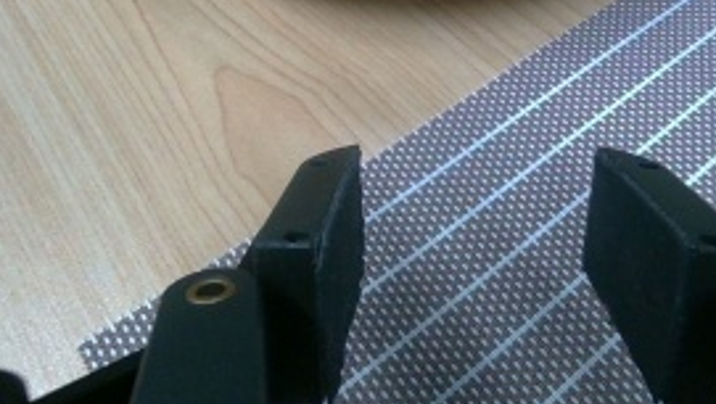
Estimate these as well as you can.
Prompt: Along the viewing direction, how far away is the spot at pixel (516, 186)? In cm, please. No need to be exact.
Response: I'd say 13 cm.

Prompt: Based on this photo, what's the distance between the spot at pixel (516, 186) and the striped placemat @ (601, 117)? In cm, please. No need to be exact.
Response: Looks like 3 cm.

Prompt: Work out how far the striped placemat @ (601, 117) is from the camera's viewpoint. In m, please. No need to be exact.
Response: About 0.13 m from the camera.

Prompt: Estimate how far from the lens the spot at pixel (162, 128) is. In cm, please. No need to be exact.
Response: The depth is 14 cm.

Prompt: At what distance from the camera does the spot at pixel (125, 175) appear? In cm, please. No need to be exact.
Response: 14 cm.

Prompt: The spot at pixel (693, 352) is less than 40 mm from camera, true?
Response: no

